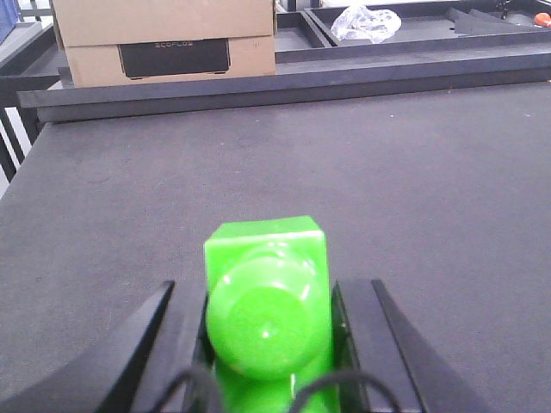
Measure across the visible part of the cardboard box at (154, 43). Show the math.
Actual size ≈ 45.8 cm
Edge pixels: (62, 43), (274, 43)
Apparent size = 274 - 62 = 212 px
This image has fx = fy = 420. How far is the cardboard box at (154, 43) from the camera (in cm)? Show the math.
Depth = focal length * actual size / apparent size = 420 * 45.8 / 212 = 90.7 cm
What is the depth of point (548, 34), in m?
1.396
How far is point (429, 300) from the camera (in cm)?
55.0
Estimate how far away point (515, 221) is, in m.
0.673
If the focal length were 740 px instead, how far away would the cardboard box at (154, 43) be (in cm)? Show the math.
Depth = focal length * actual size / apparent size = 740 * 45.8 / 212 = 159.9 cm
